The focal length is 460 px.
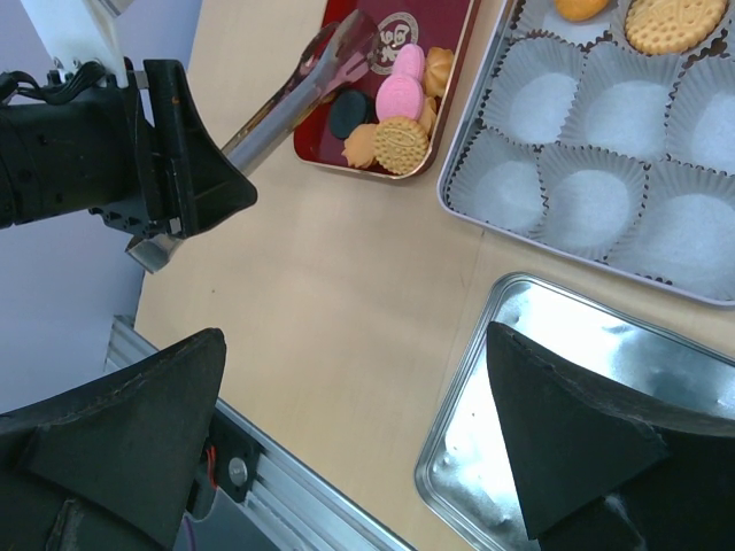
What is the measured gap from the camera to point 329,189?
43.8 cm

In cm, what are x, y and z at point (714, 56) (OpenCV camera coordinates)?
(17.7, -11.4, 23.0)

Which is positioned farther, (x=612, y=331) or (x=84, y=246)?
(x=84, y=246)

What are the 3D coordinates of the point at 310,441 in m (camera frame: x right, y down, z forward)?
(-0.056, 0.153, 0.426)

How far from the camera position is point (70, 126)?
22.1 cm

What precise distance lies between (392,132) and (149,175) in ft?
0.596

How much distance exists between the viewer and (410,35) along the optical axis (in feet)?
1.278

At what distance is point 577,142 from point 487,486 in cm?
23.5

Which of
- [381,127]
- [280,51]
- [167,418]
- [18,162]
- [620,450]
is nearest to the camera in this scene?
[620,450]

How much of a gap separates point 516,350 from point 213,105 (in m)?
0.582

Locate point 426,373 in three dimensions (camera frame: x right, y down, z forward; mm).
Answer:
(44, 74, 354)

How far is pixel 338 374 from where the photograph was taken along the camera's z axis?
41.1cm

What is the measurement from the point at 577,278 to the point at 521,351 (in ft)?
0.663

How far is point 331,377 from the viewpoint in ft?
1.364

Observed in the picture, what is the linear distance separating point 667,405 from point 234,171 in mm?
286

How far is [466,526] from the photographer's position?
321 mm

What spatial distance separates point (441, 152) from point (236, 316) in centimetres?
29.5

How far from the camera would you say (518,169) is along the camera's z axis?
0.312 metres

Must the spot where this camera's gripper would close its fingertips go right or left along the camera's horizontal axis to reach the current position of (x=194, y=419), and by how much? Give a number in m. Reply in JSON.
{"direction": "left", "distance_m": 0.042}

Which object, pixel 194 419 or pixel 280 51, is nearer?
pixel 194 419

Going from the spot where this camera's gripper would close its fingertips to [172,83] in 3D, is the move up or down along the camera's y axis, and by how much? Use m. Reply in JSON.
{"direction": "up", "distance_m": 0.124}

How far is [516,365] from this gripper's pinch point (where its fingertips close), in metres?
0.053

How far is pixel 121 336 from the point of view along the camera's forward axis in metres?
0.691

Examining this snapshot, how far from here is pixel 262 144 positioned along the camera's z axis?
0.329 m

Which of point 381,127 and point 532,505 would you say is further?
point 381,127

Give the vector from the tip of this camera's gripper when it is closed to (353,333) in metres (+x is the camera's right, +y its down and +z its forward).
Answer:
(-0.010, 0.029, 0.255)

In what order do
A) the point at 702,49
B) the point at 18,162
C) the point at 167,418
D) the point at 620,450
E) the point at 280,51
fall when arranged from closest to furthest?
the point at 620,450, the point at 167,418, the point at 18,162, the point at 702,49, the point at 280,51
